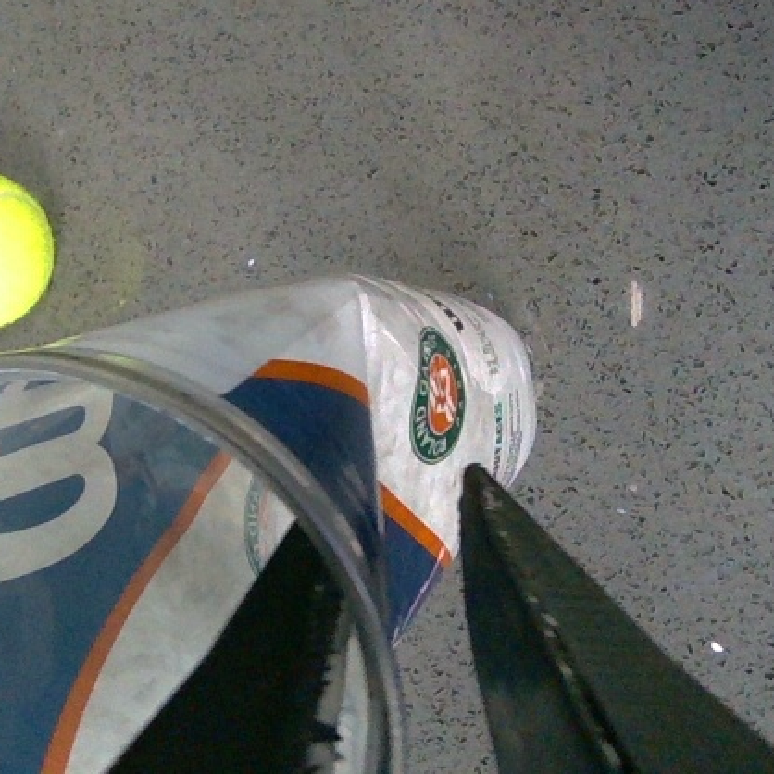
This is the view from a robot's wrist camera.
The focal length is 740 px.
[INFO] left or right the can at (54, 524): Left.
